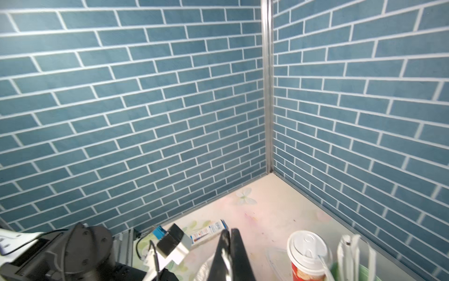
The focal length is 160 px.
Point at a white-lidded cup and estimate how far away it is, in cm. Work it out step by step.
Location: (306, 246)
Edge pixels: (288, 255), (331, 255)
Size in the image = 331 - 288 = 43 px
Real size: about 9.3 cm
Distance from the camera = focal length * real size / size in the image = 160 * 9.3 / 43 = 34.6 cm
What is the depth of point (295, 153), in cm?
73.3
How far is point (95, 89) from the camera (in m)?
0.466
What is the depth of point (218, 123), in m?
0.695
